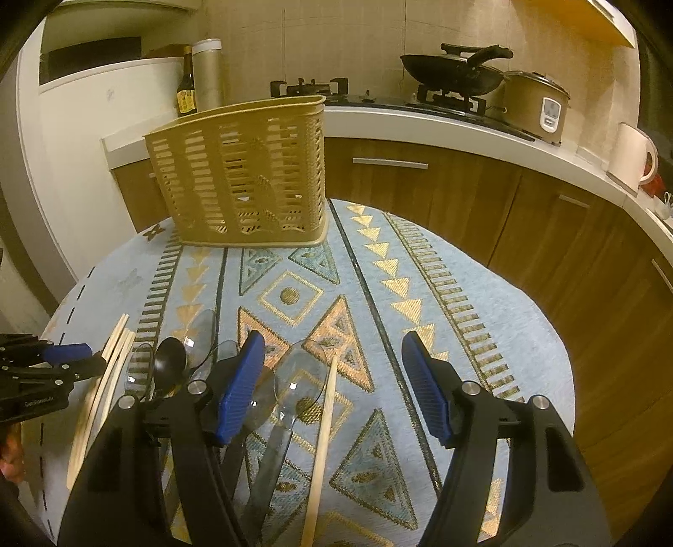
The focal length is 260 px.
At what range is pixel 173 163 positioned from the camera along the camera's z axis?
0.205 m

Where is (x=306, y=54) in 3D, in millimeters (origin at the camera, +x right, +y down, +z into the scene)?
(-109, -826, 709)

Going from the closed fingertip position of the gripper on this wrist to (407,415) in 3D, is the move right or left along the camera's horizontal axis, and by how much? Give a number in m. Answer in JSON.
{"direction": "right", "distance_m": 0.046}

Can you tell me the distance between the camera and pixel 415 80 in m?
0.748

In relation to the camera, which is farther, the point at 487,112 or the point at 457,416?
the point at 487,112

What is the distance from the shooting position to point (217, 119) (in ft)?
0.567

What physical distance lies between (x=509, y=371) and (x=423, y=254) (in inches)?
5.76

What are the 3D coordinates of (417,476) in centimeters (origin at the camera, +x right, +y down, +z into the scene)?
(5.0, 12.3, 11.6)

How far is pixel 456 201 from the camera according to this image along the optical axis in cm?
49.4

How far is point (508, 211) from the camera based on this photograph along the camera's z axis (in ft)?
1.610

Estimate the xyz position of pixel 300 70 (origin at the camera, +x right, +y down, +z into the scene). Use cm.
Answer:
(-13.4, -77.5, 75.5)

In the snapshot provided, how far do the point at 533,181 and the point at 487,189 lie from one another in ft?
0.420

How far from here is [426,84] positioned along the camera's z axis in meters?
0.565

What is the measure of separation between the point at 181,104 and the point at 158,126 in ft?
0.377

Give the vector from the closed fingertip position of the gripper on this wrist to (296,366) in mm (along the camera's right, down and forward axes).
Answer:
(-29, 29, 46)

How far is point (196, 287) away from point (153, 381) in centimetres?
10.4

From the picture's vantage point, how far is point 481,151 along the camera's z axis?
39.7 cm

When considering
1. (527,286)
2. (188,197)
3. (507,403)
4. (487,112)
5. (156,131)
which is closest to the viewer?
(507,403)

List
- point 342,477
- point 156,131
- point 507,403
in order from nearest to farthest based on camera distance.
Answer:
point 507,403, point 342,477, point 156,131

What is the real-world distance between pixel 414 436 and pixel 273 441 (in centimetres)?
8.9

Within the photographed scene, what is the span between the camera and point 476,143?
0.387 meters

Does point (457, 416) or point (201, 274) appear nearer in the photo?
point (457, 416)

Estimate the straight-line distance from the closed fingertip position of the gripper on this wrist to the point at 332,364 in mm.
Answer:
52

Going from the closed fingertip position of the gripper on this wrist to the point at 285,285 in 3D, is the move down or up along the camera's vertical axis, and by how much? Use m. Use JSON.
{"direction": "up", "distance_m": 0.026}

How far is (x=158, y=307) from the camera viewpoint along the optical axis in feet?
0.695

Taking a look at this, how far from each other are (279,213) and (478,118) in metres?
0.598

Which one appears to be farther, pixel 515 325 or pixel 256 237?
pixel 256 237
